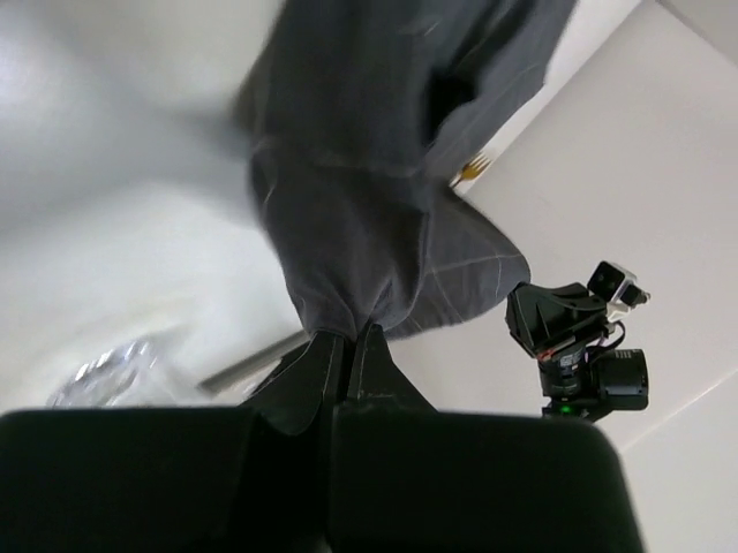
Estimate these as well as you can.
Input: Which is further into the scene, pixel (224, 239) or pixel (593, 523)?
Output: Pixel (224, 239).
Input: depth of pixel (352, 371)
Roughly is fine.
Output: 10 centimetres.
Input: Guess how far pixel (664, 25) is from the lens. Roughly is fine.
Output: 74 centimetres.
